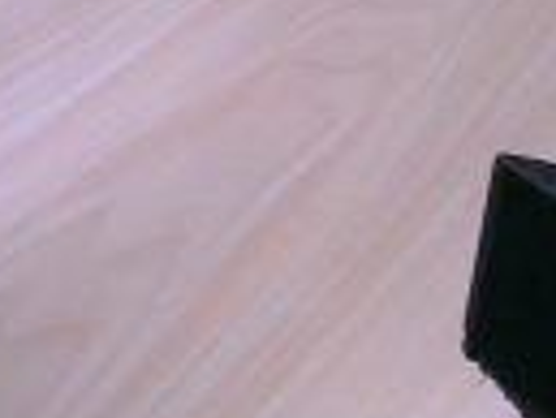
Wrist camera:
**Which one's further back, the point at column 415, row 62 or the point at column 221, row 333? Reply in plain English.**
Probably the point at column 415, row 62.

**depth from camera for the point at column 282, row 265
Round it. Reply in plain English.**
About 29 centimeters.

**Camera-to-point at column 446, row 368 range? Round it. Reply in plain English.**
It's roughly 30 centimeters from the lens.

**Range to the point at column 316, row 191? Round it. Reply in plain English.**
Depth: 31 centimeters.

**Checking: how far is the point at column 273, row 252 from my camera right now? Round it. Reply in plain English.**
Close to 29 centimeters.

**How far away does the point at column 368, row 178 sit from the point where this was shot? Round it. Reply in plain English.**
It's 32 centimeters away.

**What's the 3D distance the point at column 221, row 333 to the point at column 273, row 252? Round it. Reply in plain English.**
About 3 centimeters.

